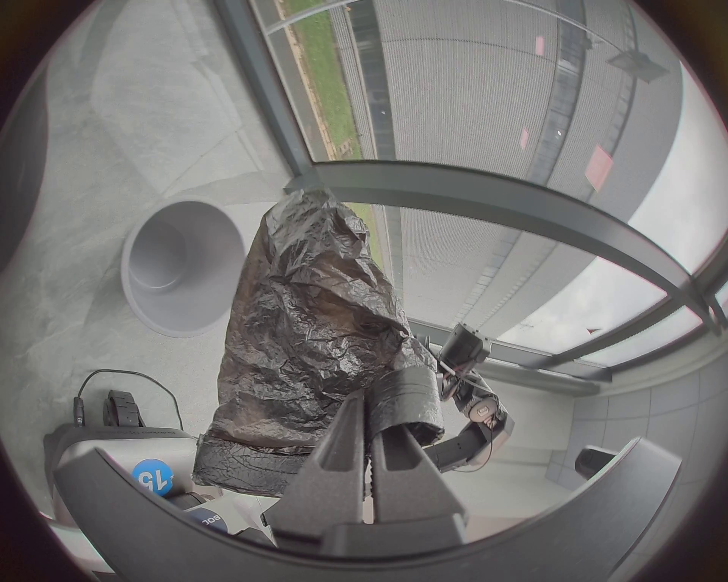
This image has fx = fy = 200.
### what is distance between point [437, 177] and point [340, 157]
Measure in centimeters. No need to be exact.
37 cm.

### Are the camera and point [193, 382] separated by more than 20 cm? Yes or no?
Yes.

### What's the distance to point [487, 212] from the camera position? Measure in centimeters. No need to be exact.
48 cm.

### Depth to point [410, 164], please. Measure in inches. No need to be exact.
23 in.

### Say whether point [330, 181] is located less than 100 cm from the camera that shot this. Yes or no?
Yes.

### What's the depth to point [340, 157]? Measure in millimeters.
640 mm.

